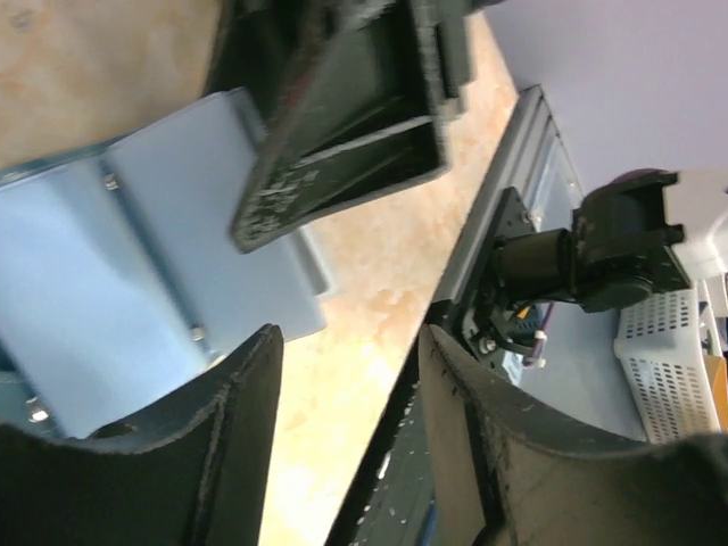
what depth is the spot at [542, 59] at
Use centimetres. Estimated at 62 cm.
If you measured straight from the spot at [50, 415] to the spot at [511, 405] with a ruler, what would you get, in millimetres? The distance is about 151 mm.
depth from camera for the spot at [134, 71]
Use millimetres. That's 212 mm.
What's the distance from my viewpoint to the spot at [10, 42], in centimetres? I'd say 18 cm.
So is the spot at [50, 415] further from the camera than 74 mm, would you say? yes
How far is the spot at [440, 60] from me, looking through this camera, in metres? Its depth is about 0.16 m.
